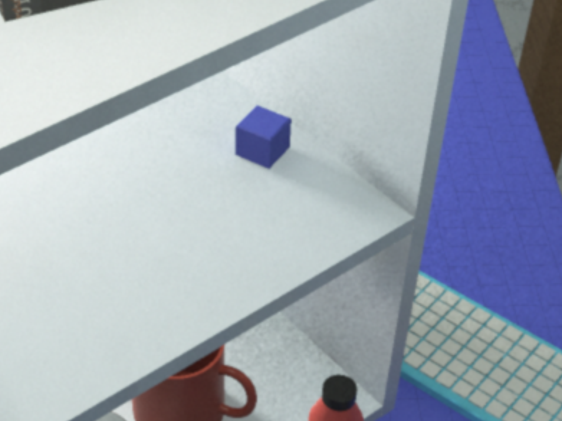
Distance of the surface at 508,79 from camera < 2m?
yes

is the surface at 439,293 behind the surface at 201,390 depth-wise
yes

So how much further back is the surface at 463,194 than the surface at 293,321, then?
~0.19m

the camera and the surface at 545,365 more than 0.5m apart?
yes

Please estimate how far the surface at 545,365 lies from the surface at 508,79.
~0.50m

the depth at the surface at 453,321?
~1.21m

